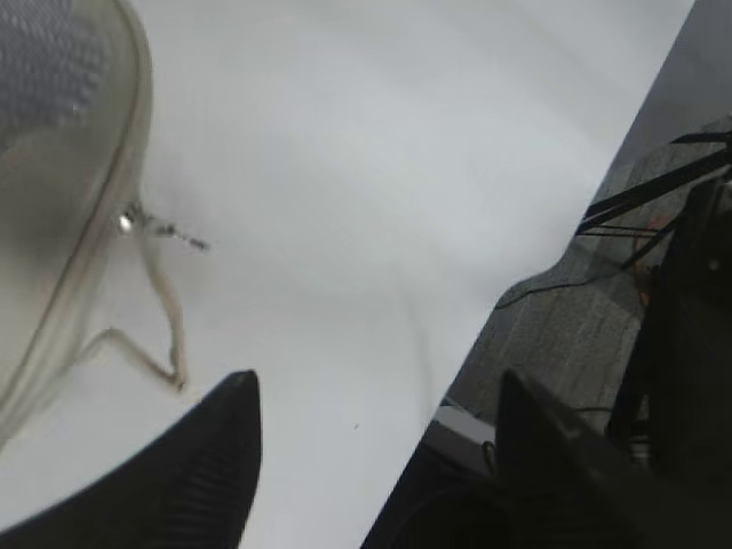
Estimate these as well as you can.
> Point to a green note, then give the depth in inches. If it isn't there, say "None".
None
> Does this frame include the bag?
Yes
